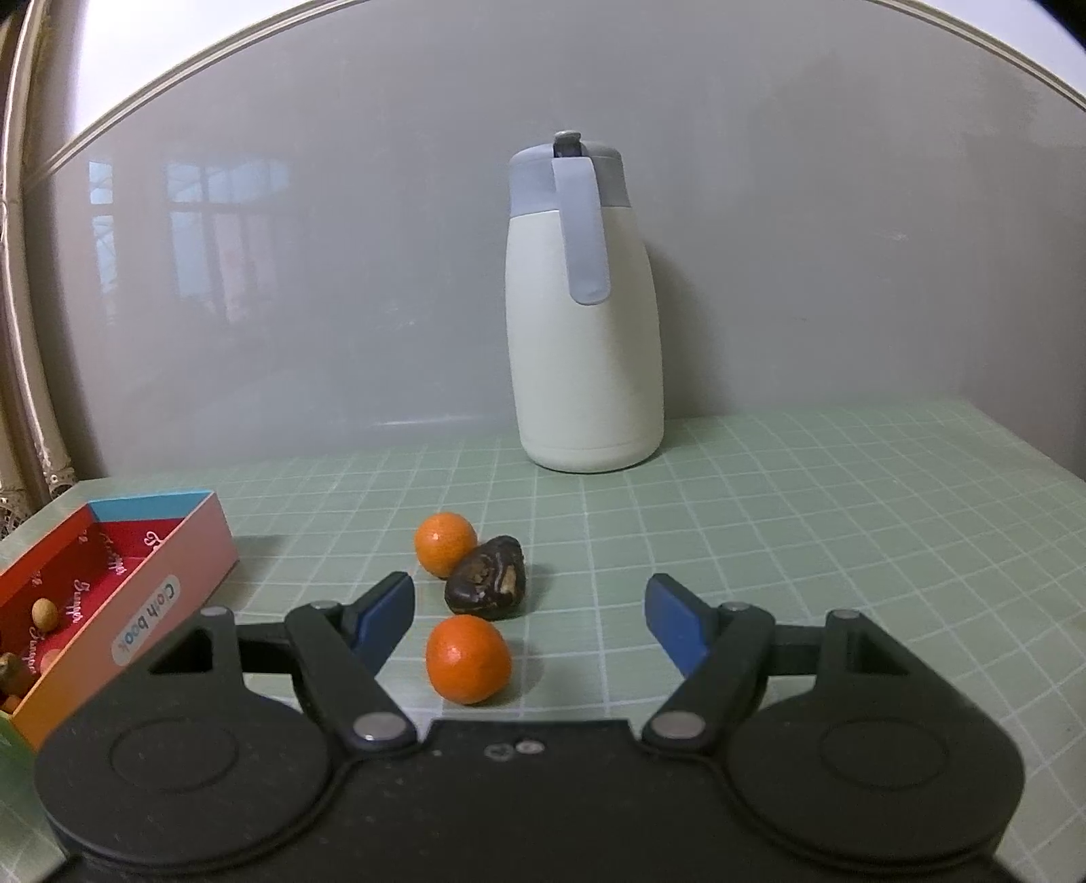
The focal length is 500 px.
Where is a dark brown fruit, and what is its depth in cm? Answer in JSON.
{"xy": [484, 587], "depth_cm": 25.3}
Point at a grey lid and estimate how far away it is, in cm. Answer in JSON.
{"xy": [533, 191], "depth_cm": 34.4}
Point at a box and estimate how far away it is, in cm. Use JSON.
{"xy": [137, 541], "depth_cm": 33.1}
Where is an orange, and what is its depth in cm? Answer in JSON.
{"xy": [469, 663], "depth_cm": 19.4}
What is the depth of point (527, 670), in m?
0.226
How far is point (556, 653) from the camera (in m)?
0.233
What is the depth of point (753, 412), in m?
0.504
